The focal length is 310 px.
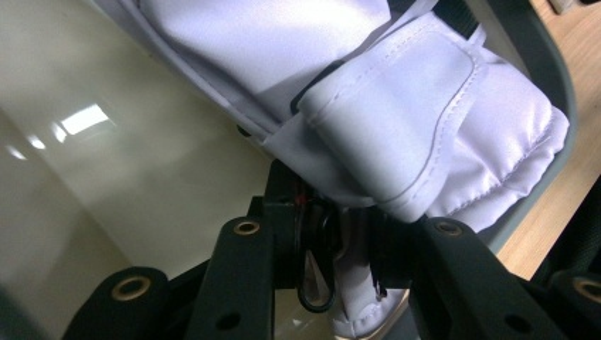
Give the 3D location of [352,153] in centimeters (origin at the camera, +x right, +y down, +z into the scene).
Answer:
(1.1, -0.4, 6.8)

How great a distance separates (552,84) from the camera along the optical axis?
128mm

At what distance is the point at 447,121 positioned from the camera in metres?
0.08

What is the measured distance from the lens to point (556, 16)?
283 millimetres

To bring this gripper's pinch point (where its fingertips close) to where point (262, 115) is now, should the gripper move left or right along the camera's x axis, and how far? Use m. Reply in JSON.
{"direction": "left", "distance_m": 0.020}

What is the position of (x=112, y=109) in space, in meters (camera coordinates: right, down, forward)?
(-0.092, -0.030, 0.149)

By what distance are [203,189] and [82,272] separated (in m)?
0.06

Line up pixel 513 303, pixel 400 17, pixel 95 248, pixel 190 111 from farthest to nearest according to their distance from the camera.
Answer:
pixel 190 111, pixel 95 248, pixel 400 17, pixel 513 303

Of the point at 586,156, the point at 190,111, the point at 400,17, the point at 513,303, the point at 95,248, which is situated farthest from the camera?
the point at 586,156

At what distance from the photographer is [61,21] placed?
146 mm

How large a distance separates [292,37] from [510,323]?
70 millimetres

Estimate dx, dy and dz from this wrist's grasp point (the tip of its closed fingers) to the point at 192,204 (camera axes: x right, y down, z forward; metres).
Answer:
(-0.065, 0.010, 0.045)

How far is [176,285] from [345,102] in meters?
0.05

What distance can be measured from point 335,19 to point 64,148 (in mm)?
136

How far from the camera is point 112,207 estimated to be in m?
0.14

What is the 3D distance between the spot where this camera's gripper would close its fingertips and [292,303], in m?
0.06

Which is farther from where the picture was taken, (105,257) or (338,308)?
(105,257)

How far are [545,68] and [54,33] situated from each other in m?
0.22

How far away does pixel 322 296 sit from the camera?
9.0cm

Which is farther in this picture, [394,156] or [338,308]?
[338,308]

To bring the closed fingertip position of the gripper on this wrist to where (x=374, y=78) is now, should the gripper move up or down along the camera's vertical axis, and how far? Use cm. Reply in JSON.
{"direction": "up", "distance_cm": 2.8}

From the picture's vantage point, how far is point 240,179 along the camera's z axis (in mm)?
169

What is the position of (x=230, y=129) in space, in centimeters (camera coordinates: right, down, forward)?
(-3.9, -2.2, 16.9)

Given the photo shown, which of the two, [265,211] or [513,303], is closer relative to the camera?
[513,303]

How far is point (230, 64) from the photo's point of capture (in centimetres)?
8.0

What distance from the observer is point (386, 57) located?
71 millimetres

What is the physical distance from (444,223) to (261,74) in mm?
57
